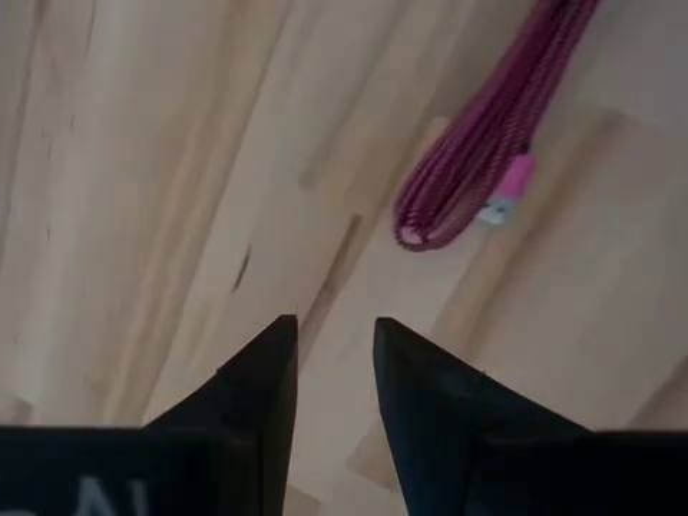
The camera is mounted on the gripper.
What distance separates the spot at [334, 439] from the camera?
The camera is separated from the spot at [334, 439] by 24.2 cm.
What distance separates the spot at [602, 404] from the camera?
The camera is separated from the spot at [602, 404] by 21.1 cm.
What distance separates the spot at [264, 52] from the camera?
The camera is separated from the spot at [264, 52] by 19.4 cm.
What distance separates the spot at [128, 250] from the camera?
The camera is separated from the spot at [128, 250] by 23.3 cm.
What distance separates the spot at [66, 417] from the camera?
The camera is separated from the spot at [66, 417] by 27.4 cm.
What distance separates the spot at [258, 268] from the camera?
The camera is separated from the spot at [258, 268] by 22.2 cm.
